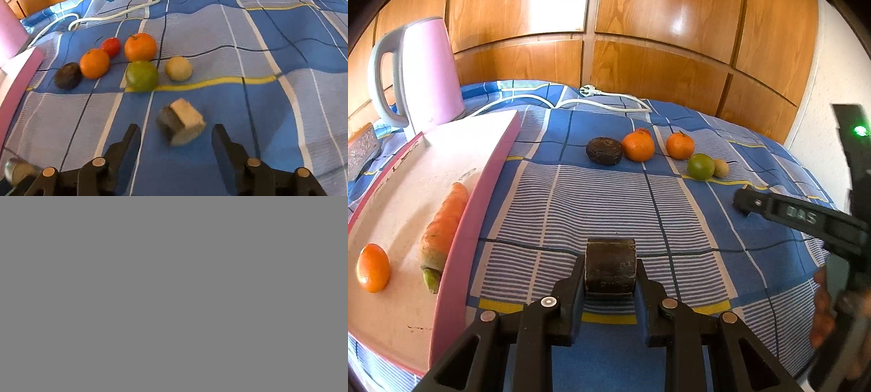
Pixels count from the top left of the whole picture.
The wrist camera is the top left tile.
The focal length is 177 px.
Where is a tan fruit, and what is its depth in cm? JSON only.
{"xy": [179, 68], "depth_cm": 17.2}
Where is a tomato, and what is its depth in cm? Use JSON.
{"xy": [111, 47], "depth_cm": 22.5}
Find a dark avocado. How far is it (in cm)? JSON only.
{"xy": [67, 75], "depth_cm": 19.7}
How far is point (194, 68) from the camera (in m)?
0.189
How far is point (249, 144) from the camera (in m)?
0.120
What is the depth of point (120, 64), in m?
0.222
